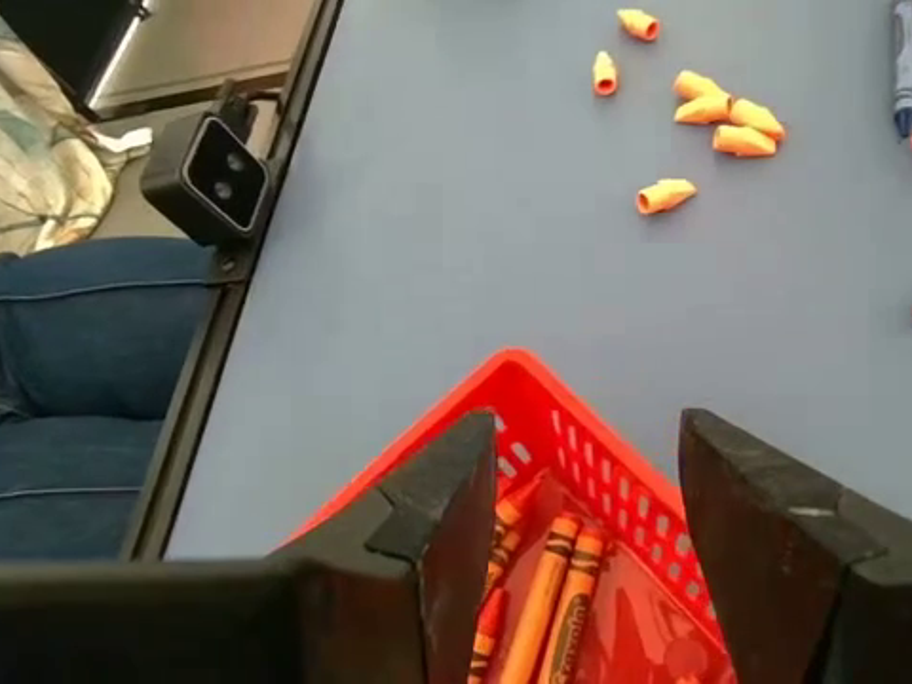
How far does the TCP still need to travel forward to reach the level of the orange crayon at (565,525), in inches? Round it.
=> 3 inches.
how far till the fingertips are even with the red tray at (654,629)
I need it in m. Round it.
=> Looks like 0.05 meters.
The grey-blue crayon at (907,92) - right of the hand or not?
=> Yep.
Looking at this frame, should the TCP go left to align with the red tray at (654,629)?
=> Nope.
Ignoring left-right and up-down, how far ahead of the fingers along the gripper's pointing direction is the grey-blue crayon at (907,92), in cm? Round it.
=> That'd be 18 centimeters.
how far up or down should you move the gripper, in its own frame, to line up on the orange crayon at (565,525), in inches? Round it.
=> You'd move 3 inches down.
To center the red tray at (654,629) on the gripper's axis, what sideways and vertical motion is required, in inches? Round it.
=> You'd move 1 inch right and 4 inches down.
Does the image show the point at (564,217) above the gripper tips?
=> Yep.
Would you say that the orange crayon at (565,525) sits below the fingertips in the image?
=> Yep.
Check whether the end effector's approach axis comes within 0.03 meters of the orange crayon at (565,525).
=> Nope.
